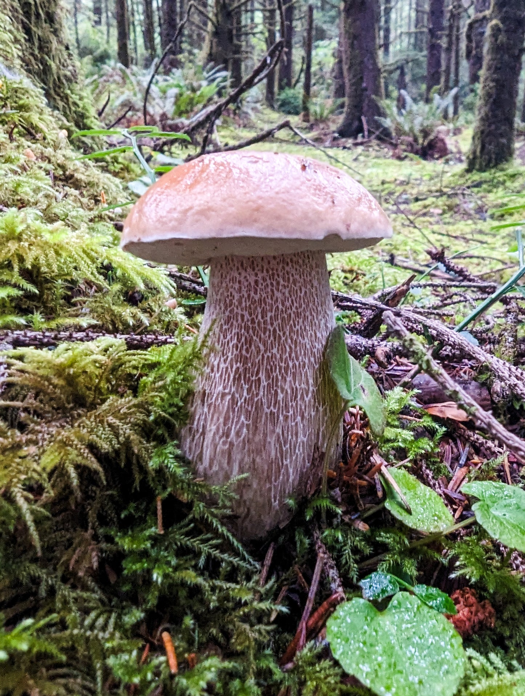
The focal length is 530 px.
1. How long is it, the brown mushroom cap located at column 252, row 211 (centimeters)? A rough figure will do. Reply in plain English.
Measured along its longest side, the brown mushroom cap located at column 252, row 211 is about 10 cm.
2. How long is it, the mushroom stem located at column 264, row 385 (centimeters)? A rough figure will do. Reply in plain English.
Measured along its longest side, the mushroom stem located at column 264, row 385 is about 13 cm.
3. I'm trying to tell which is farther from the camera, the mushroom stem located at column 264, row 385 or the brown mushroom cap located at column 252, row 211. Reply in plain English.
Of the mushroom stem located at column 264, row 385 and the brown mushroom cap located at column 252, row 211, the more remote from the camera is the mushroom stem.
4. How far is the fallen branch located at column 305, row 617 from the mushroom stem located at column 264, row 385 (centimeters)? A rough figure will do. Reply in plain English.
The estimated distance from the mushroom stem located at column 264, row 385 to the fallen branch located at column 305, row 617 is 10 cm.
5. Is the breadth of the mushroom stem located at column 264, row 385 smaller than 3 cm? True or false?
False
